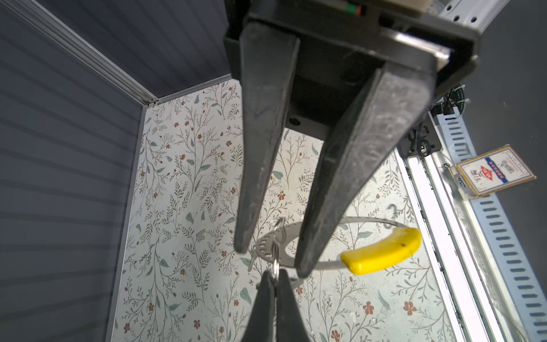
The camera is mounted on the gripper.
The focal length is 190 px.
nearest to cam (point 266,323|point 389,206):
Point 266,323.
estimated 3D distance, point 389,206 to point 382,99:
0.37 meters.
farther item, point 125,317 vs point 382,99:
Point 125,317.
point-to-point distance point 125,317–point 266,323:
0.61 meters.
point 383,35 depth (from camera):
0.07 meters.
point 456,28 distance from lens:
0.07 meters.
